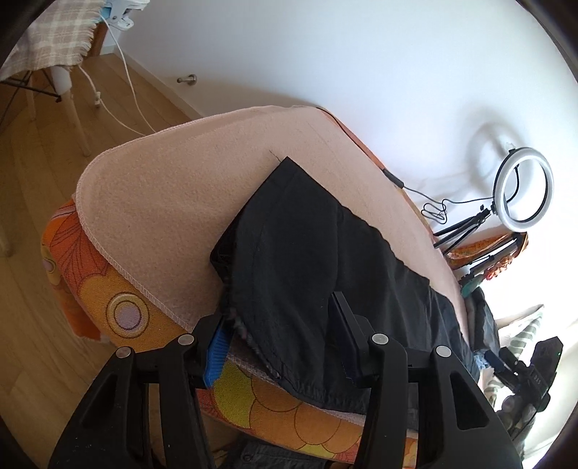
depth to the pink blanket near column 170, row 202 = 14.0 cm
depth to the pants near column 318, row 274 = 17.3 cm
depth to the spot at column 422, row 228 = 50.7 cm
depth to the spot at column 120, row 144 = 47.8 cm
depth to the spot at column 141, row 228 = 11.7 cm
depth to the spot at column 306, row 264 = 17.2 cm
